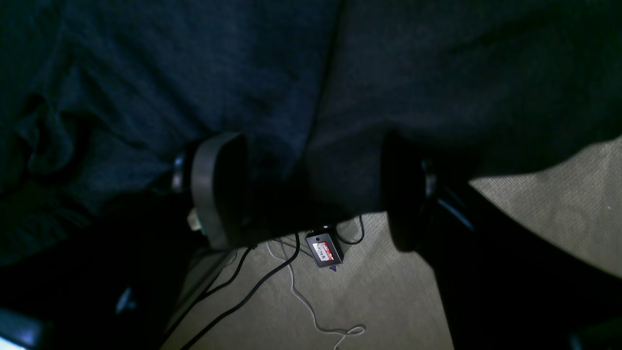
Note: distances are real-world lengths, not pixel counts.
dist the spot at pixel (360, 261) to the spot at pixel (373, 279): 3.6 inches
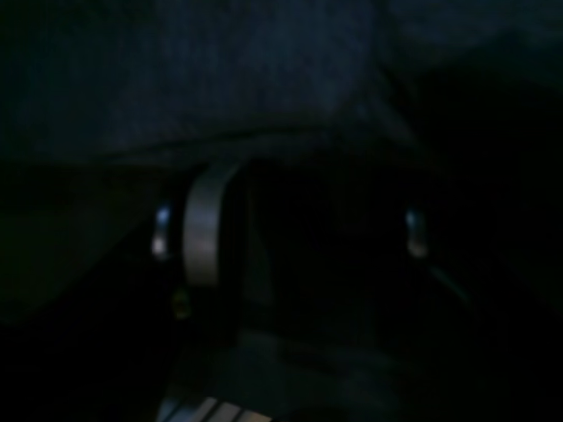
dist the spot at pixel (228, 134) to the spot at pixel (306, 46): 1.4 inches
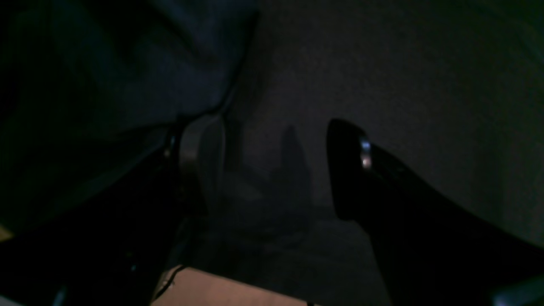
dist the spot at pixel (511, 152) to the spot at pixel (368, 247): 5.5 inches
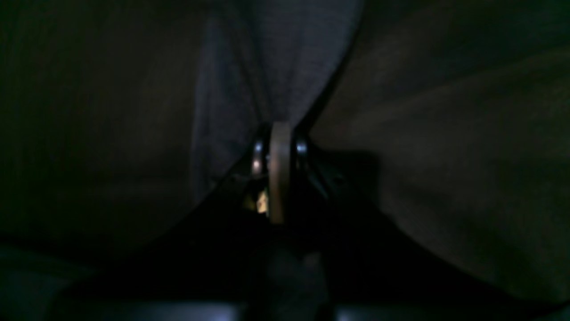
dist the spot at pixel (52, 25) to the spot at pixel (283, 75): 5.4 inches
